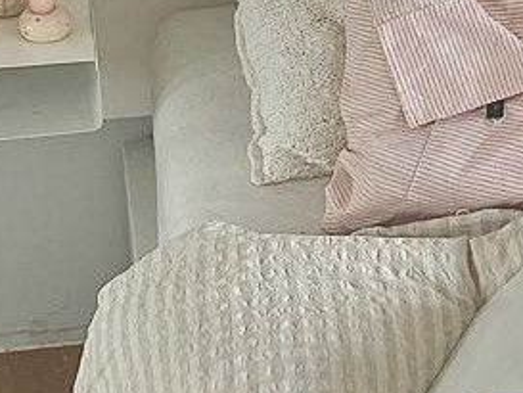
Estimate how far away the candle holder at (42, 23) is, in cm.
188.8
